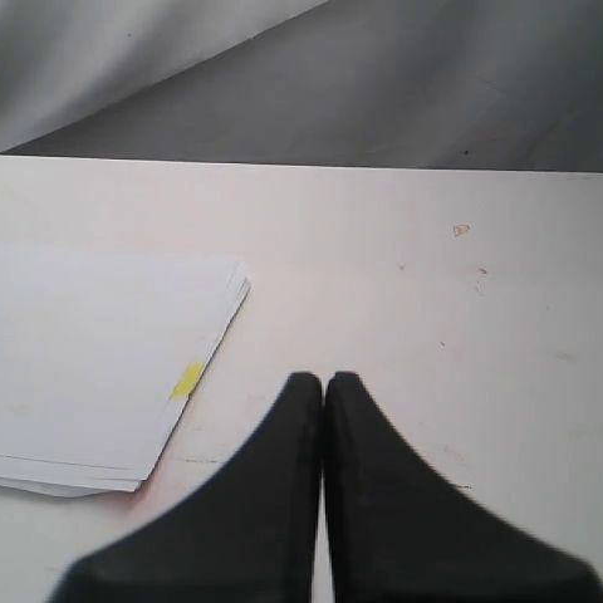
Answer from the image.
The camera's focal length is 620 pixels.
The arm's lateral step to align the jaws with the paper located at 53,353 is 17 centimeters to the left.
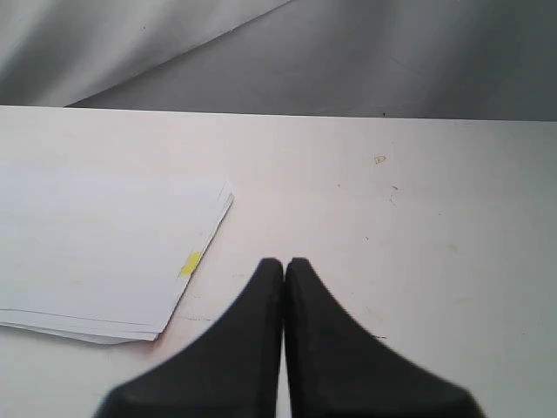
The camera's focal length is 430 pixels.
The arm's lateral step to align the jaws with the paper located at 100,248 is 17 centimeters to the left.
